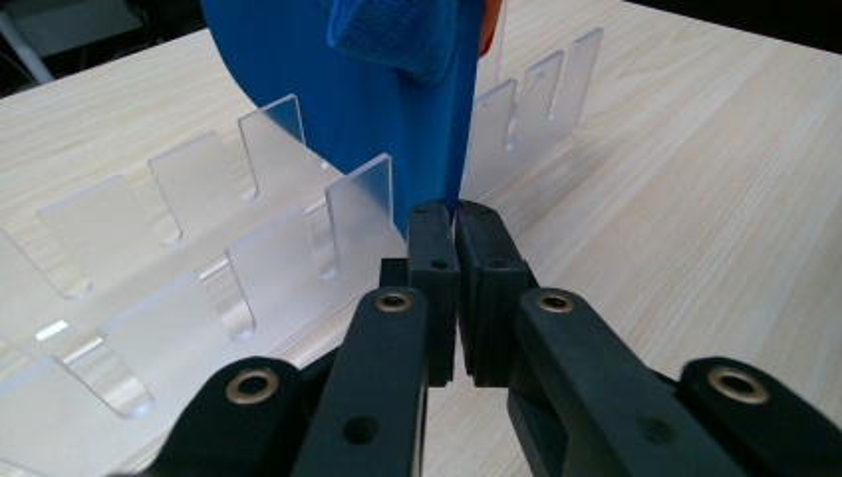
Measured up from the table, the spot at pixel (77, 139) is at 0.0 centimetres.
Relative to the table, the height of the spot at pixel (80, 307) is 1.8 centimetres.
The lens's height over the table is 16.8 centimetres.
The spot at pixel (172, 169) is 6.0 centimetres above the table.
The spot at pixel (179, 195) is 4.7 centimetres above the table.
